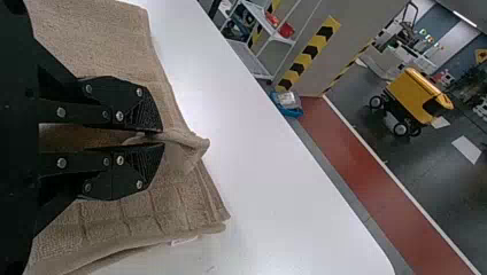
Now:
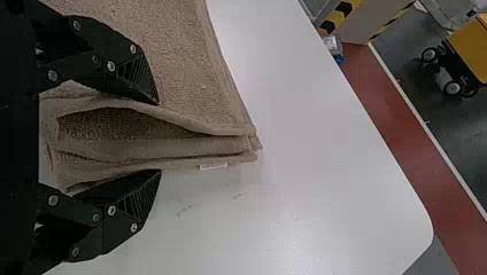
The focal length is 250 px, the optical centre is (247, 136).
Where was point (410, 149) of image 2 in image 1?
[375, 189]
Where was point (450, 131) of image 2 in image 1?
[406, 167]
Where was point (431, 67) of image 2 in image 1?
[379, 112]
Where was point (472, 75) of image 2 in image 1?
[413, 117]
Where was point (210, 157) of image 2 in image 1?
[182, 233]
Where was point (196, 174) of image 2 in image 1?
[169, 251]
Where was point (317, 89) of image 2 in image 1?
[277, 153]
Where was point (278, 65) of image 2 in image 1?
[240, 135]
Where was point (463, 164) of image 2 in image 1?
[423, 198]
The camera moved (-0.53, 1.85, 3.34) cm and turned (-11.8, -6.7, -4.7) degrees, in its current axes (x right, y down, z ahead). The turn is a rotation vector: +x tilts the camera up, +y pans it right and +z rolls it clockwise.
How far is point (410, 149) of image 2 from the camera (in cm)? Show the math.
Same point in image 1: (375, 189)
Lens distortion: small
With the camera's turn undone = (375, 189) rotated by (11.8, 6.7, 4.7) degrees = (407, 150)
Parallax in x = 407 - 410 = -3 px, too small to triangulate
Depth by eye ≈ 208.6 cm
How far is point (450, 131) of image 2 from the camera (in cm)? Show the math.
Same point in image 1: (406, 167)
Lens distortion: small
With the camera's turn undone = (406, 167) rotated by (11.8, 6.7, 4.7) degrees = (447, 131)
Parallax in x = 447 - 450 = -3 px, too small to triangulate
Depth by eye ≈ 265.8 cm
